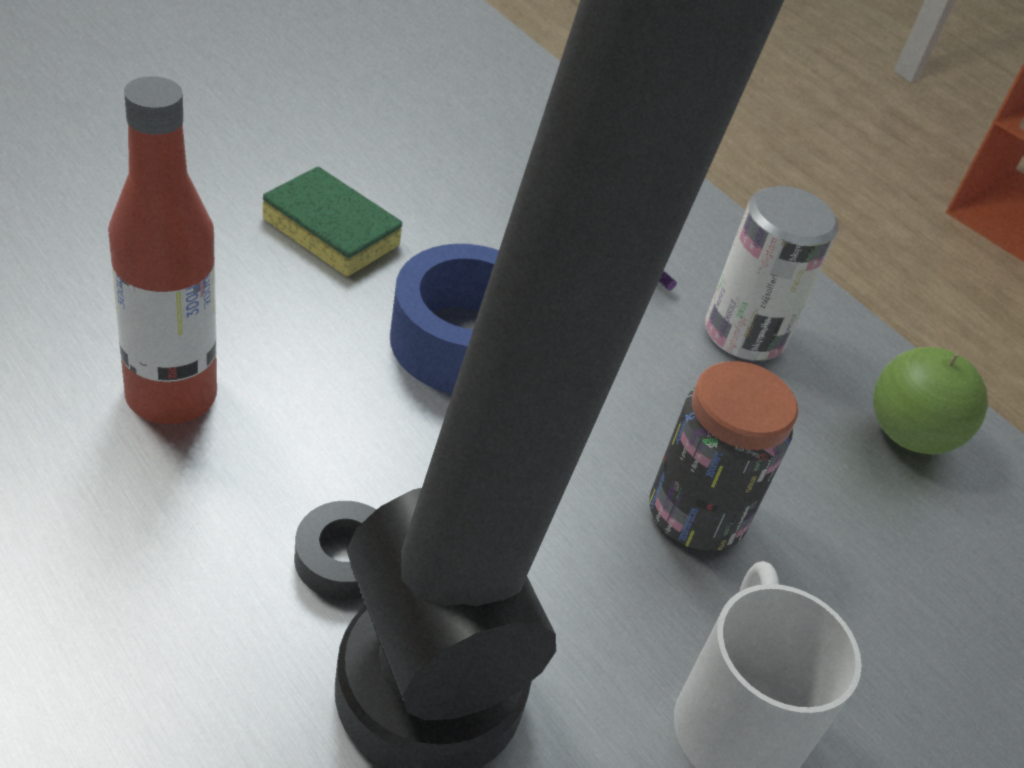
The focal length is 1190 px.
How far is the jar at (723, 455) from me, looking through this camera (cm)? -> About 70.4 centimetres.
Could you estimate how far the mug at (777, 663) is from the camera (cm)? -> Maybe 69.0 centimetres.
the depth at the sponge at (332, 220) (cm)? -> Maybe 91.0 centimetres.
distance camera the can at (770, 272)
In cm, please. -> It's 84.8 centimetres away.
